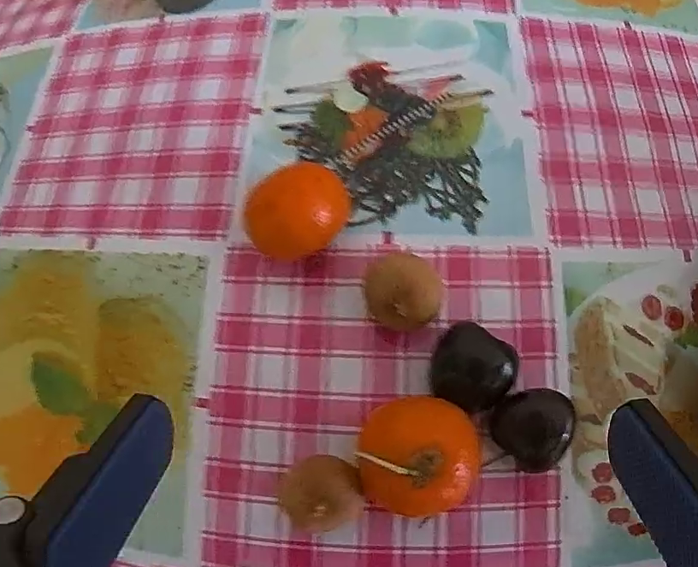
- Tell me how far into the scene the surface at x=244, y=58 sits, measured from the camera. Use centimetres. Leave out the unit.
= 22.9
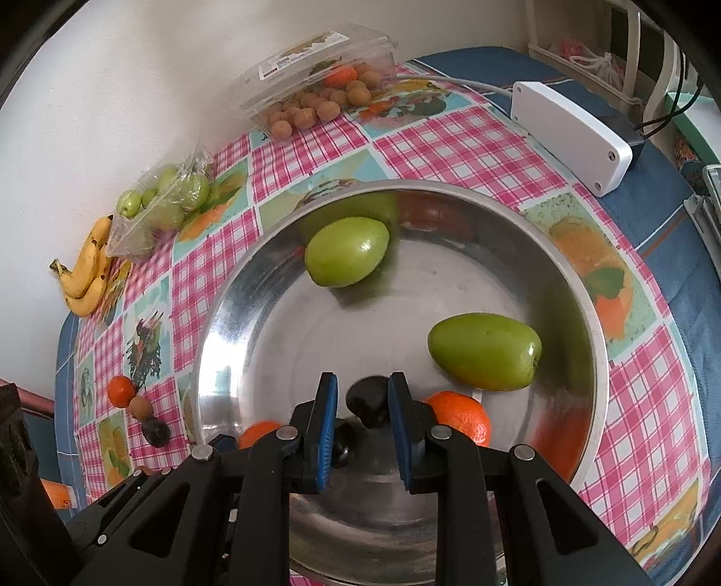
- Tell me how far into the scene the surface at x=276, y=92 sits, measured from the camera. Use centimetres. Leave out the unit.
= 19.5
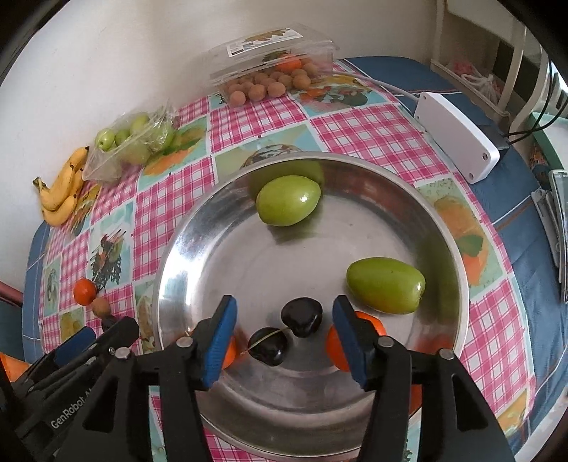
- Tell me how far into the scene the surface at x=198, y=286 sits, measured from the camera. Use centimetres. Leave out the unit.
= 17.6
